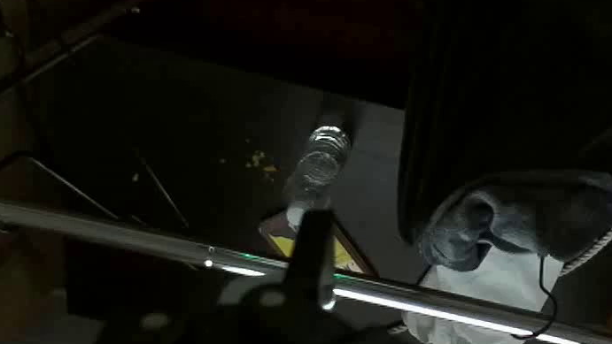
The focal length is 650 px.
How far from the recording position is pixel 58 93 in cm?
104.8

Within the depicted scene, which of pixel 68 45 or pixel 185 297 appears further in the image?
pixel 185 297

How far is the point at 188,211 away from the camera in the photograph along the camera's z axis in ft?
3.629

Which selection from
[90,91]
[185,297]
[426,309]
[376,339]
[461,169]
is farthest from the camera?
[185,297]

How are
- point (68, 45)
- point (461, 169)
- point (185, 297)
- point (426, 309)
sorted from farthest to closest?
point (185, 297), point (68, 45), point (461, 169), point (426, 309)

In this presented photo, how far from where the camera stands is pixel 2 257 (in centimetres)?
124.8

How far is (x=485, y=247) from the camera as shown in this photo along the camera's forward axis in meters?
0.691

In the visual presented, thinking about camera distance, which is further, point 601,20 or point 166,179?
point 166,179

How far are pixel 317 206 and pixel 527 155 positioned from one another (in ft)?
1.213

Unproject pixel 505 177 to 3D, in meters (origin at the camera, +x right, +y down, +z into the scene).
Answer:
(0.192, 0.005, 0.609)

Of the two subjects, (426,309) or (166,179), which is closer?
(426,309)

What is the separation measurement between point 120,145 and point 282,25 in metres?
0.515

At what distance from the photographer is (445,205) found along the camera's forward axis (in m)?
0.661

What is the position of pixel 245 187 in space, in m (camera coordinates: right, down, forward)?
(-0.093, 0.024, 1.054)

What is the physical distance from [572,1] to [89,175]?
79.6 cm

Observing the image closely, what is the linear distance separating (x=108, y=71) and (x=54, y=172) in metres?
0.212

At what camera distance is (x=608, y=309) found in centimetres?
96.8

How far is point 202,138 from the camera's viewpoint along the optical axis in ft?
3.366

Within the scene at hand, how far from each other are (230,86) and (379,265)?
384 mm

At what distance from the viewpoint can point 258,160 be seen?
40.30 inches

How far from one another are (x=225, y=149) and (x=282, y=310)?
921 millimetres

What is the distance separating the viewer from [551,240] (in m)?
0.570

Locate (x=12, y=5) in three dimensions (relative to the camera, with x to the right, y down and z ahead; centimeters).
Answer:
(-41.0, -23.6, 97.7)
